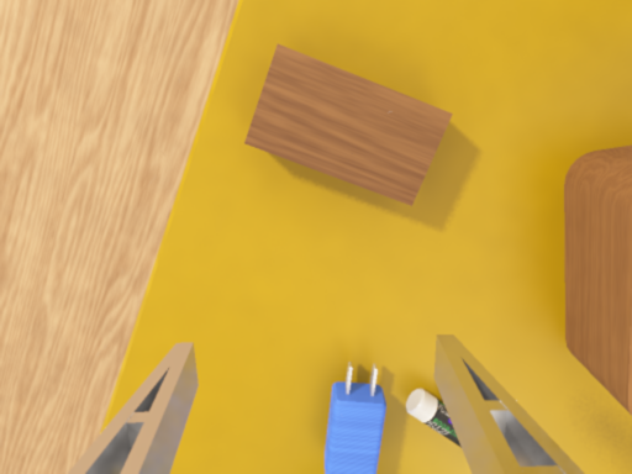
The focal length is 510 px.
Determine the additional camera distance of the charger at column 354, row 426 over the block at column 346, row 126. Approx. 4.8 cm
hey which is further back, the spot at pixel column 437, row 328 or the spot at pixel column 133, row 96 The spot at pixel column 133, row 96
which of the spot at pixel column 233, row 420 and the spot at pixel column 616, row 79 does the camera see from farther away The spot at pixel column 233, row 420
